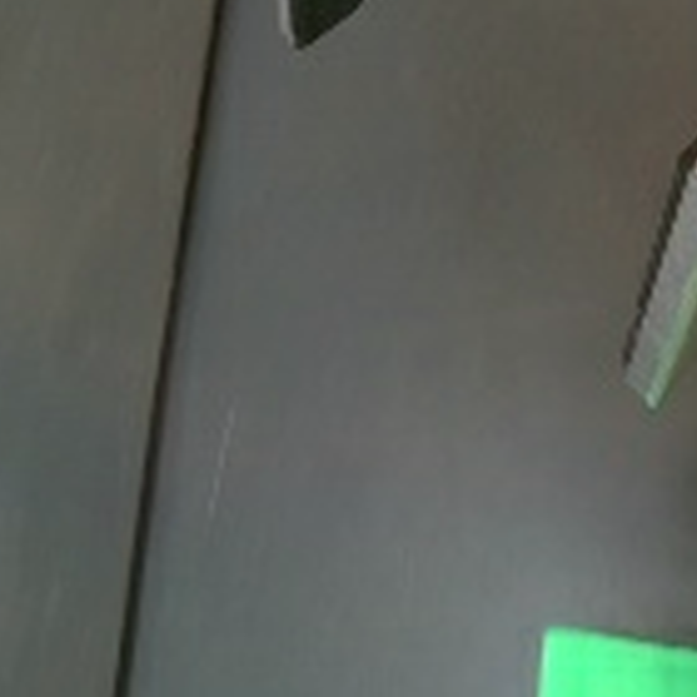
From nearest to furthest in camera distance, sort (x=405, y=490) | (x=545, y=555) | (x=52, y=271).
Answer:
(x=545, y=555) < (x=405, y=490) < (x=52, y=271)

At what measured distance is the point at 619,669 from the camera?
6.30 inches

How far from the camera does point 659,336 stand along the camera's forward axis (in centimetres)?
12.5

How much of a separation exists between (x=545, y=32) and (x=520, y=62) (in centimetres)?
1.2

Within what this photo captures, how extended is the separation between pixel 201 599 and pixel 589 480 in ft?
0.434

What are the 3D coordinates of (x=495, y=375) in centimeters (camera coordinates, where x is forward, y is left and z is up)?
(24.3, -4.6, -0.6)

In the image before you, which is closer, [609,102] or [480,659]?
[480,659]

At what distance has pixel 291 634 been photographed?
25.1 cm

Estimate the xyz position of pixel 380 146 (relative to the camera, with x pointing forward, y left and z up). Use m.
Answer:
(0.285, -0.012, 0.056)

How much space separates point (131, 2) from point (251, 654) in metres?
0.196

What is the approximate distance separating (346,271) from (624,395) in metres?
0.103

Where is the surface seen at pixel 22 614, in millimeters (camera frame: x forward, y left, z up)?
(261, 103, -64)

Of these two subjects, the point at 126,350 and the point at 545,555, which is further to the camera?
the point at 126,350

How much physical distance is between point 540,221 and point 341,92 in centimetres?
9.3

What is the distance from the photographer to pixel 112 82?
30.8cm

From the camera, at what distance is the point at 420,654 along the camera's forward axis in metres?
0.231

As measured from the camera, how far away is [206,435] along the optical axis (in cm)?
28.6

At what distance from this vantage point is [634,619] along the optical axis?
20.7 centimetres

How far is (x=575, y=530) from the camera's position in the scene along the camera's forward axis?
0.220m

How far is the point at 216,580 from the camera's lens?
0.268 meters

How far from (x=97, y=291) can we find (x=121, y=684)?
0.103 meters

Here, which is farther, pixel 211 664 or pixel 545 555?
pixel 211 664

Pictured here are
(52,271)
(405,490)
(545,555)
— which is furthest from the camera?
(52,271)
